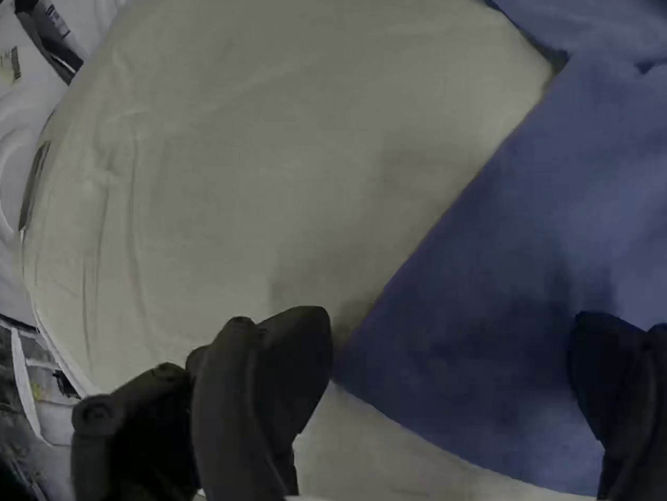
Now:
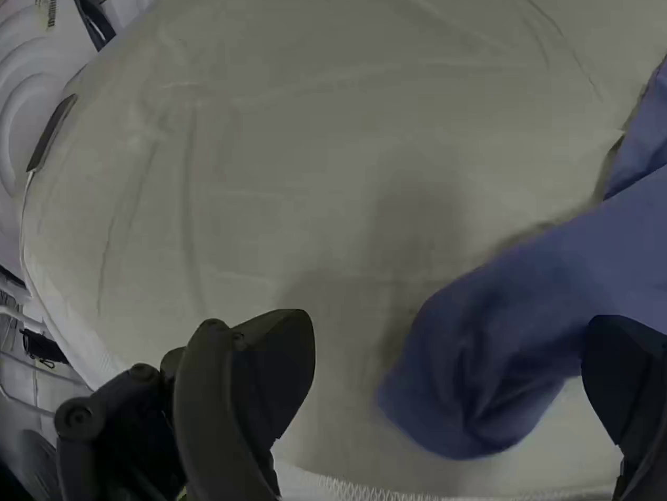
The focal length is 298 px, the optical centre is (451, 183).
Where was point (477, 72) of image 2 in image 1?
[432, 38]
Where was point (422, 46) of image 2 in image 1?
[364, 16]
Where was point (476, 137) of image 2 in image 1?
[428, 128]
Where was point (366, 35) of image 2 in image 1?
[301, 15]
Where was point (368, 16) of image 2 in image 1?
out of view
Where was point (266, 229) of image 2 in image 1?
[200, 280]
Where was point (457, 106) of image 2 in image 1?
[403, 88]
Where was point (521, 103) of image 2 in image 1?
[490, 71]
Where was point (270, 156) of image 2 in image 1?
[197, 188]
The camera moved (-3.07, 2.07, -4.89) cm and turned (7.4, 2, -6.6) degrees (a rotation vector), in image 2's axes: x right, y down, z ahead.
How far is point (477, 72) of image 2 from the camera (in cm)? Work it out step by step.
Same point in image 1: (432, 38)
Lens distortion: too large to triangulate
Estimated depth: about 23.2 cm
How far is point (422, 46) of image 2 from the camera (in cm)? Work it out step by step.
Same point in image 1: (364, 16)
Lens distortion: too large to triangulate
Estimated depth: about 24.8 cm
